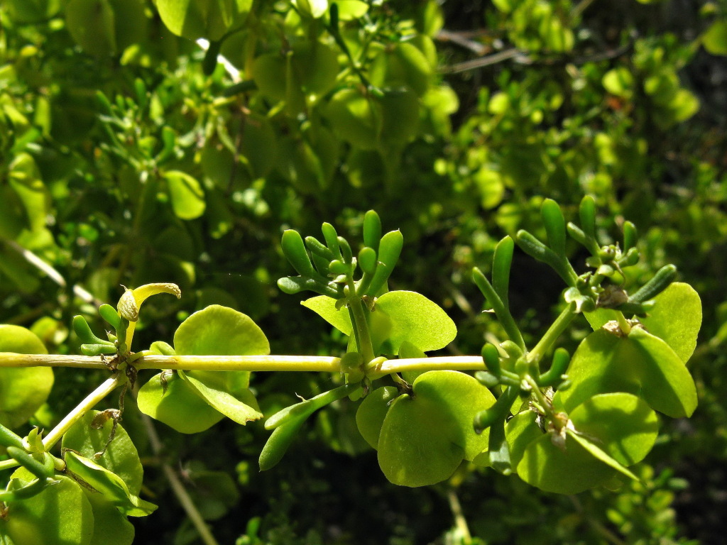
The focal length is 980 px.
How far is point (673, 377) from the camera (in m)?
0.175
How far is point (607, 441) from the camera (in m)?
0.171
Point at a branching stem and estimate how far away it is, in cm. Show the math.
Pixel: (82, 409)
Opposite edges: (42, 446), (122, 373)
Size in pixels = sqrt((122 - 42)^2 + (446 - 373)^2) = 108 px
Physical size ≈ 1.9 cm
Depth = focal length * physical size / size in pixels = 980 * 1.9 / 108 = 17.2 cm
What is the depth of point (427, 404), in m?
0.183
